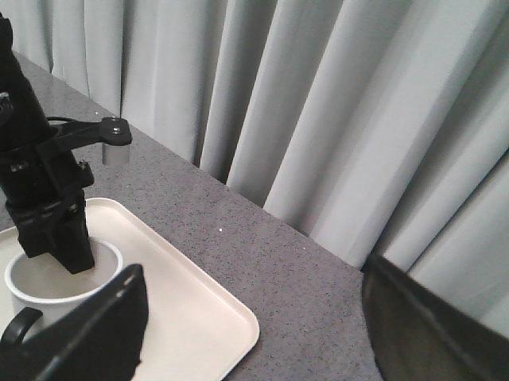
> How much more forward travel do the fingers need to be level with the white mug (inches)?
8.7
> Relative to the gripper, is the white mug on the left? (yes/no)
yes
